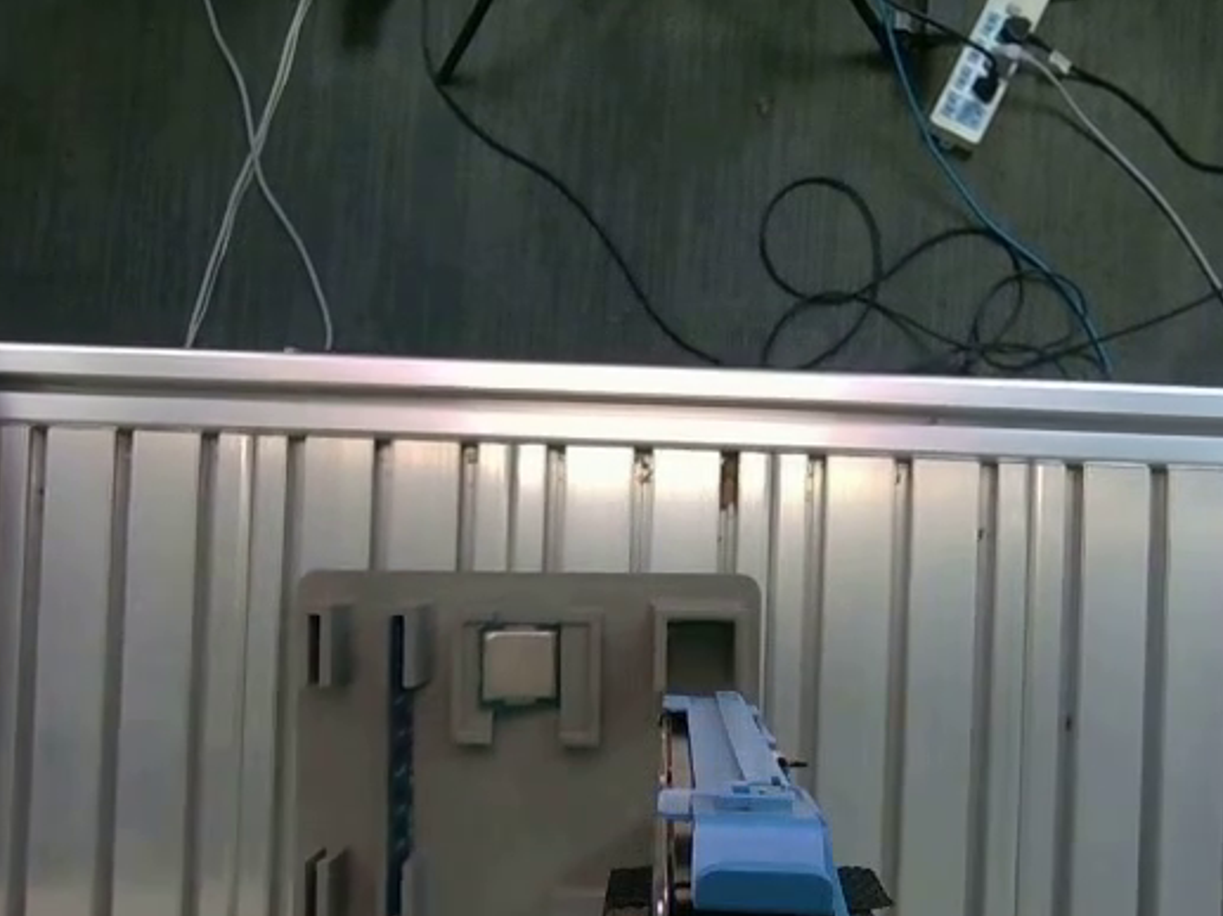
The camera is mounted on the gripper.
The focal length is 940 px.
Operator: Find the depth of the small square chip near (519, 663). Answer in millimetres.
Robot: 412 millimetres
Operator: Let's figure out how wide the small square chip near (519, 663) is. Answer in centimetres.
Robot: 3.3 centimetres
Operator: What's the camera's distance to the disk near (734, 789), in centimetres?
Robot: 15.1 centimetres
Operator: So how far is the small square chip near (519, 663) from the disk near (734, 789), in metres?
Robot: 0.273 metres
